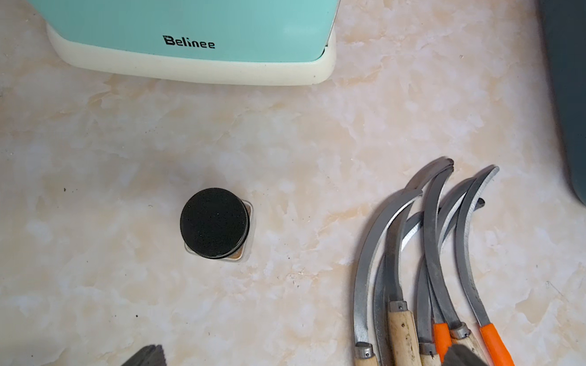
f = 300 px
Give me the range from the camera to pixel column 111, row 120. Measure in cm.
Somewhere near 30cm.
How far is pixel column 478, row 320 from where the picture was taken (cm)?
I'd estimate 29cm.
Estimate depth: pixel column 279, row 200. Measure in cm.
Close to 30cm.
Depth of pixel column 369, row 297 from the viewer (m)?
It's about 0.29m away.
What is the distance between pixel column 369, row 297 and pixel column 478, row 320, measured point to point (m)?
I get 0.12m.
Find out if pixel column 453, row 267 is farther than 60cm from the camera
no
